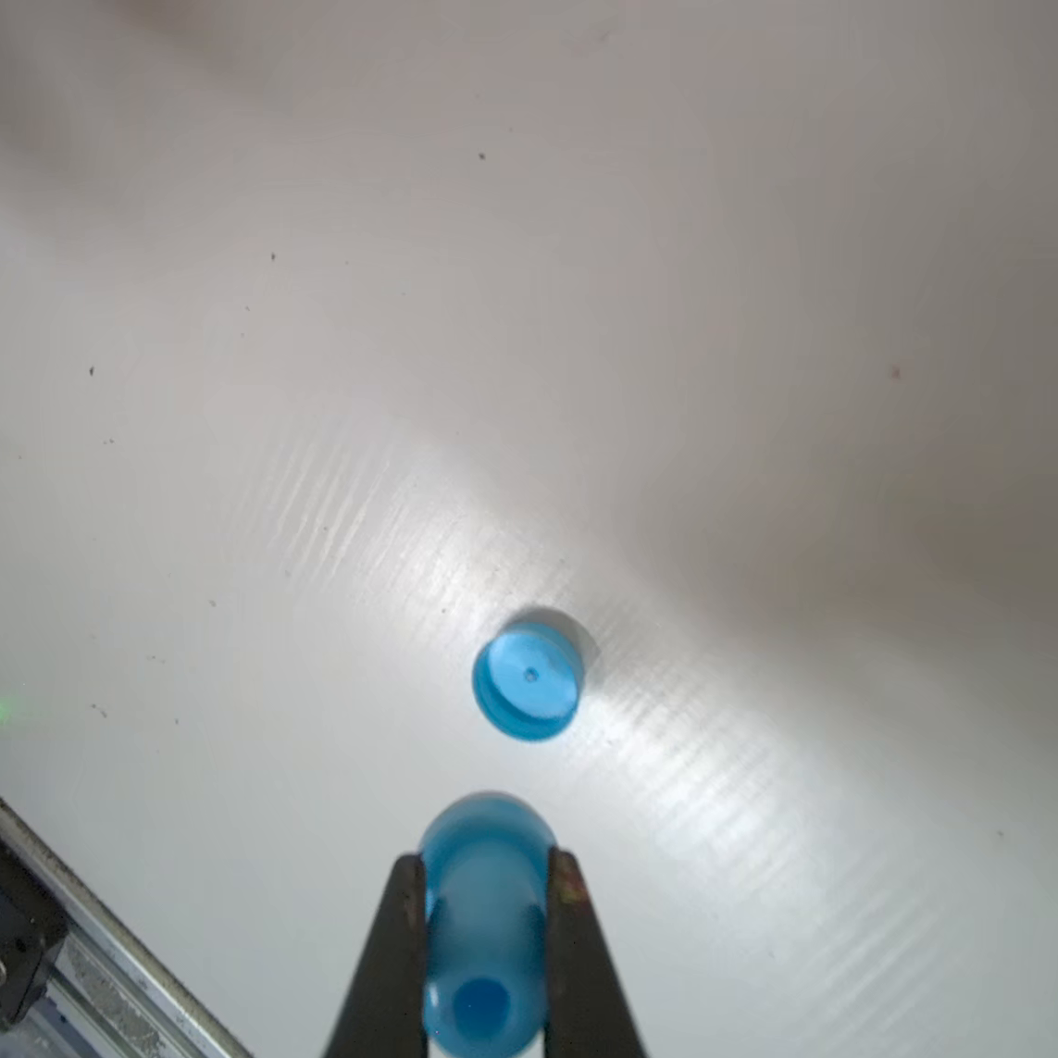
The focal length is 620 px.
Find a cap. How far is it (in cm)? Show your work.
Location: (529, 686)
Endpoints: (498, 728), (561, 633)
Span in the image = √((561 − 498)² + (728 − 633)²) = 114 px
Actual span ≈ 2.7 cm
Depth = focal length × actual span / span in the image = 620 × 2.7 / 114 = 14.7 cm
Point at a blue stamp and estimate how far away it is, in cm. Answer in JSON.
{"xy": [480, 961], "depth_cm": 8.0}
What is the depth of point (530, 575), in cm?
14.3
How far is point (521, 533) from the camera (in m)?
0.14
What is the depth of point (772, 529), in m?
0.12
